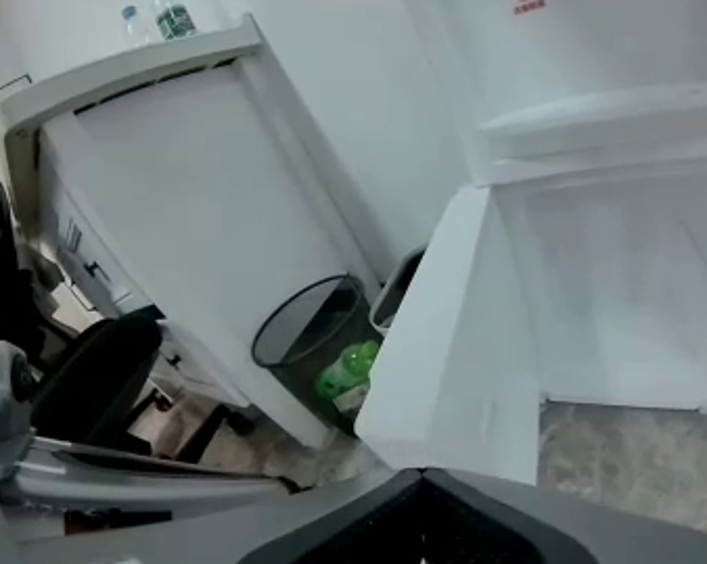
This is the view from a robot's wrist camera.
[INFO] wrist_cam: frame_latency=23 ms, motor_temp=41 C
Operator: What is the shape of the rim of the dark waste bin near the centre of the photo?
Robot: Round, appearing oval
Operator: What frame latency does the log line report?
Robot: The log line reports a frame latency of 23 ms.
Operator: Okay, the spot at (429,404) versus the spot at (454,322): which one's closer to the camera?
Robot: the spot at (429,404)
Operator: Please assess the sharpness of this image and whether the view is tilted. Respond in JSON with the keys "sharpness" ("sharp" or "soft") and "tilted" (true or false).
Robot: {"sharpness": "soft", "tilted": true}
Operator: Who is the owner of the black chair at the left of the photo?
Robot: Cannot be determined from the photo
